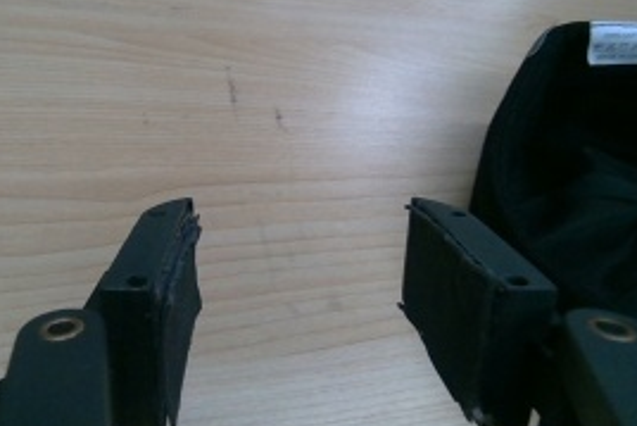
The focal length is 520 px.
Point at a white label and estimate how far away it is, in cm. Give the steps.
Location: (626, 44)
Edges: (626, 24), (626, 63)
Size in pixels = 63 - 24 = 39 px
Real size ~ 1.7 cm
Distance from the camera = focal length * real size / size in pixels = 520 * 1.7 / 39 = 22.7 cm
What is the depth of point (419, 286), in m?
0.092
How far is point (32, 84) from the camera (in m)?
0.231
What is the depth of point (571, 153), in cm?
23.0
